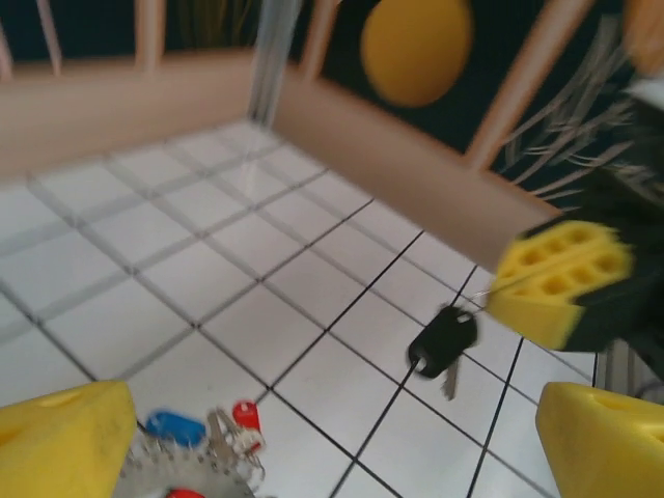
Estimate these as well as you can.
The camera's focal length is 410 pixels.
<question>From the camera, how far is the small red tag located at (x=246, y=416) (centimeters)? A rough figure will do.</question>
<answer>36 cm.</answer>
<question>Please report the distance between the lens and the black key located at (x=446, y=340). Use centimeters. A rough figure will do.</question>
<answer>21 cm.</answer>
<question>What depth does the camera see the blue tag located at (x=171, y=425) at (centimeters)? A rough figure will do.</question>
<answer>34 cm.</answer>
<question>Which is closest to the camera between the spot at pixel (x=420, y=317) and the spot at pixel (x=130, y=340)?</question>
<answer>The spot at pixel (x=130, y=340).</answer>
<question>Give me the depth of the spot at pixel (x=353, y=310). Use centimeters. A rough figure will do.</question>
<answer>50 cm.</answer>
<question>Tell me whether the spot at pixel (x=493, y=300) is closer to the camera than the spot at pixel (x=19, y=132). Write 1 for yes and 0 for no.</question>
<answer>1</answer>
